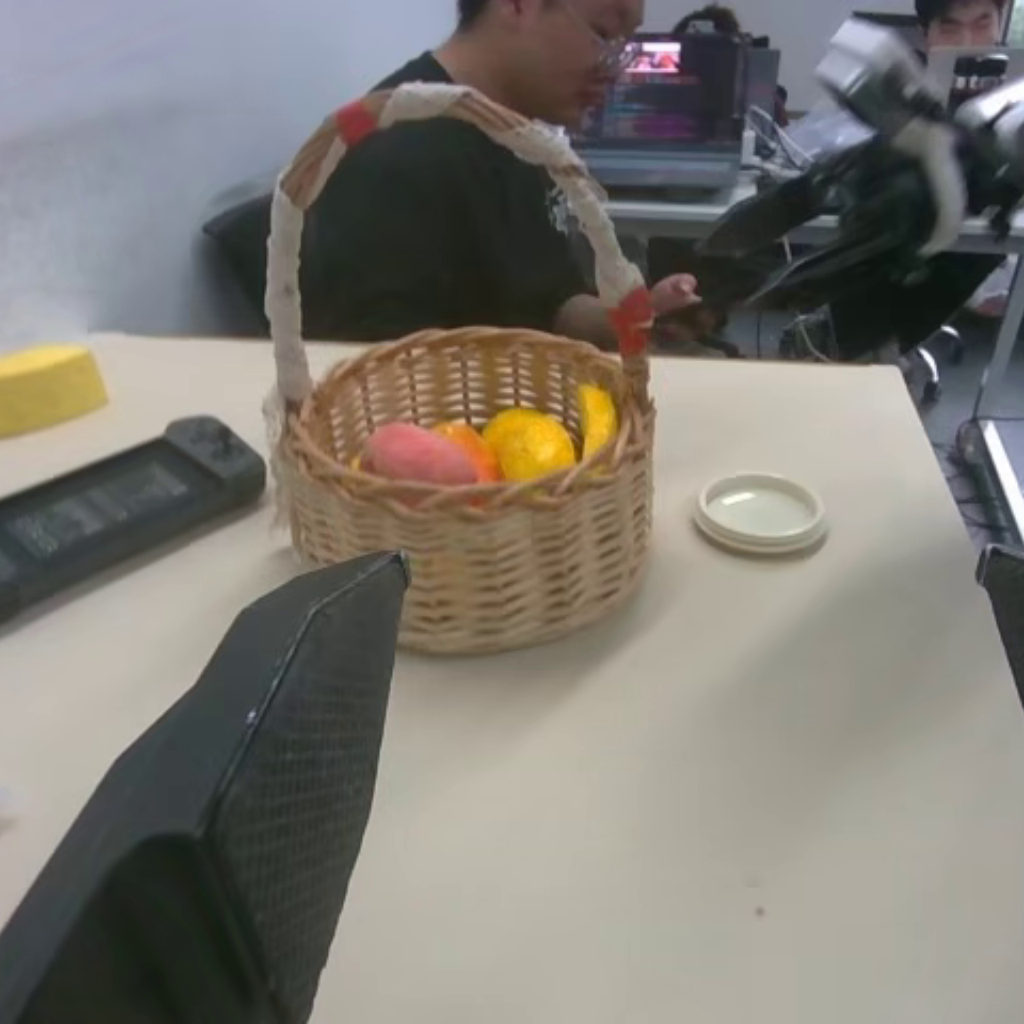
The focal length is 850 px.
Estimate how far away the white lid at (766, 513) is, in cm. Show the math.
True span: about 8.0 cm
Edges: (696, 513), (824, 513)
Span in the image = 824 - 696 = 128 px
Depth = focal length * true span / span in the image = 850 * 8.0 / 128 = 53.1 cm
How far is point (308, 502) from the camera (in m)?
0.388
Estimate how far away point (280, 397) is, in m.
0.414
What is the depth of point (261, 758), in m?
0.062
